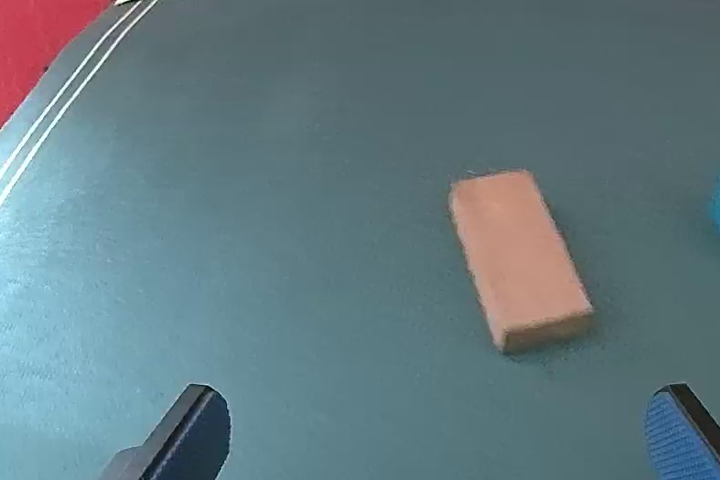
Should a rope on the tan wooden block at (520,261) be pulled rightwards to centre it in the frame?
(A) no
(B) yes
(A)
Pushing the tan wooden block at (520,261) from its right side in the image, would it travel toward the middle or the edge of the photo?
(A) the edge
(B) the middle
(B)
